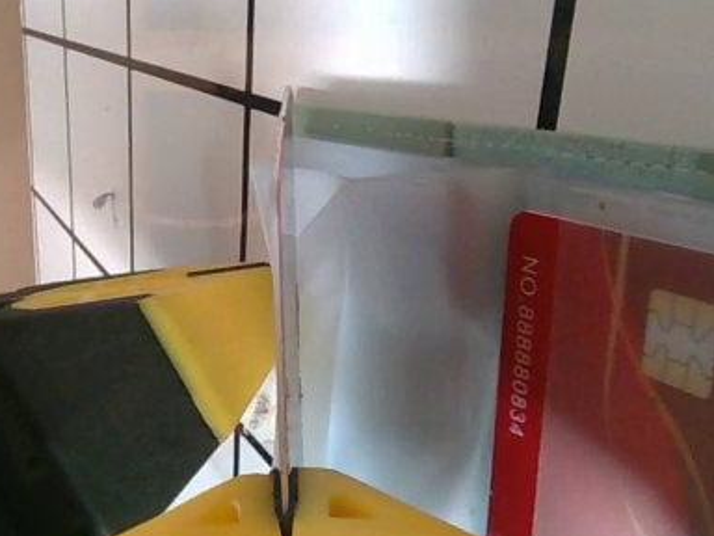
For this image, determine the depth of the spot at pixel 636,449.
11.0 cm
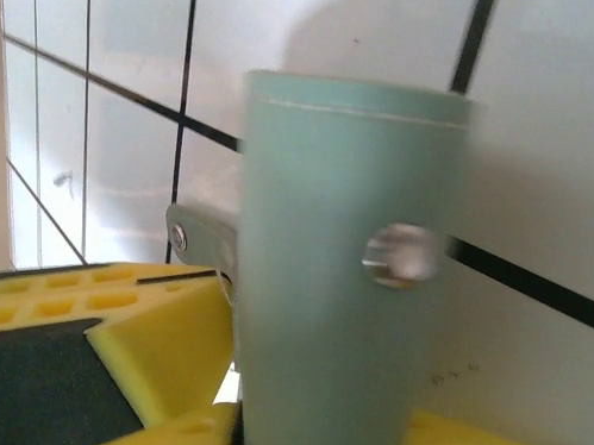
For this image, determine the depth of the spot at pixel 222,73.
14.0 cm
